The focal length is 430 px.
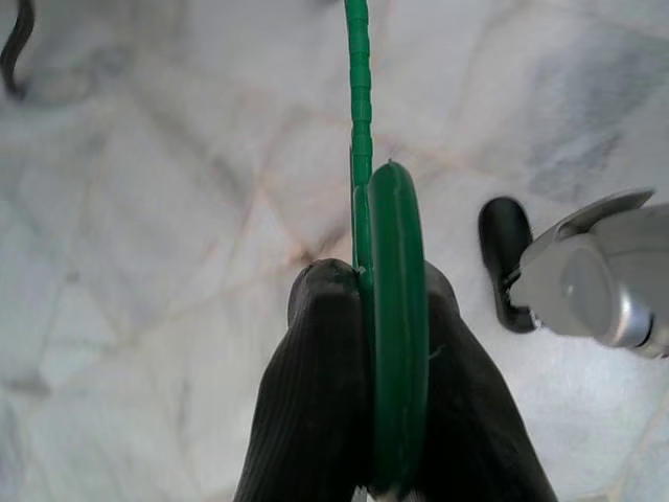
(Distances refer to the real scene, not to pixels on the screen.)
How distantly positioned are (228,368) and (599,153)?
0.654 m

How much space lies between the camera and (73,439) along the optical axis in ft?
2.690

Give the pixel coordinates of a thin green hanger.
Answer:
(361, 136)

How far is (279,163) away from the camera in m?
0.685

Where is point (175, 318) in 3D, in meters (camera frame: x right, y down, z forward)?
(-0.287, 0.122, 0.742)

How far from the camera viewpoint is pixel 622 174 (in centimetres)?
56.9

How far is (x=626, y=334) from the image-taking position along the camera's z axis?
0.240 m

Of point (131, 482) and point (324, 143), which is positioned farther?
point (131, 482)

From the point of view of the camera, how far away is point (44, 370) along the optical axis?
83.2 cm

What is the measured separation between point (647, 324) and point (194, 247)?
25.68 inches

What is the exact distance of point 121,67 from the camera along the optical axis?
2.670 feet

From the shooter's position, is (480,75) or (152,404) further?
(152,404)

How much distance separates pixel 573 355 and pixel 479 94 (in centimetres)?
39.5

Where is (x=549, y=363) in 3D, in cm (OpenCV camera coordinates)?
(30.2, 16.3, 59.9)

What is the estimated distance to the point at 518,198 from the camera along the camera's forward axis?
0.600 meters

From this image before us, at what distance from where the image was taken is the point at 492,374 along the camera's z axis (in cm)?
6.3

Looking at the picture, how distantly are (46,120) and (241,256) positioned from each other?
52.2 centimetres
